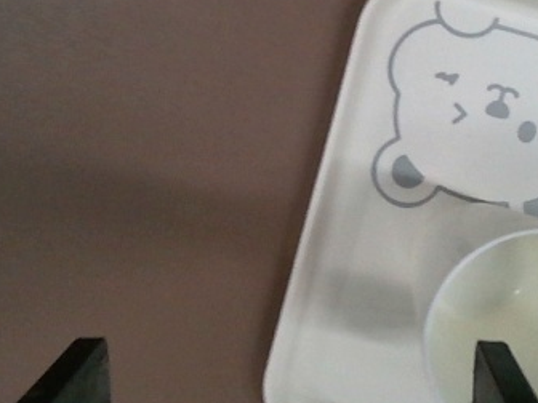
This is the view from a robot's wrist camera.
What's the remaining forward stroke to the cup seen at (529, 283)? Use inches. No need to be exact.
about 4in
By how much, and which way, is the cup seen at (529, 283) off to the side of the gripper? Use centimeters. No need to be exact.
right by 10cm
